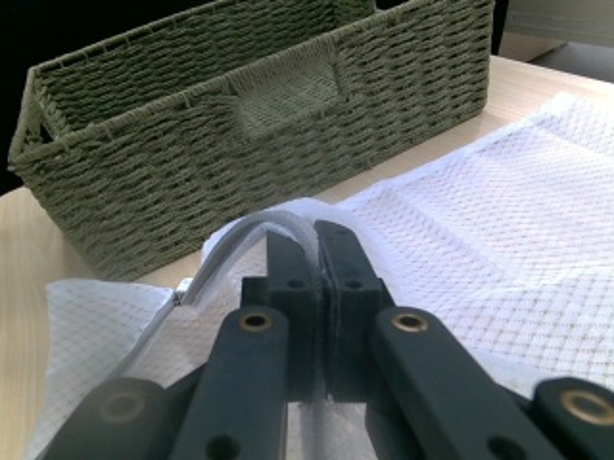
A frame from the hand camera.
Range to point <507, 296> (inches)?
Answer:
Close to 9.8 inches.
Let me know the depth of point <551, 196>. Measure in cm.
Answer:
30.3 centimetres or so.
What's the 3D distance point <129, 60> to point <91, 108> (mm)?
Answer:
Around 71 millimetres, point to point.
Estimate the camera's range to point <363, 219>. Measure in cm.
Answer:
It's roughly 32.0 centimetres from the lens.
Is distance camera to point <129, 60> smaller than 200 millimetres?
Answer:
no
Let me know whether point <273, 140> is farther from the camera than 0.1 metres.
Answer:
yes
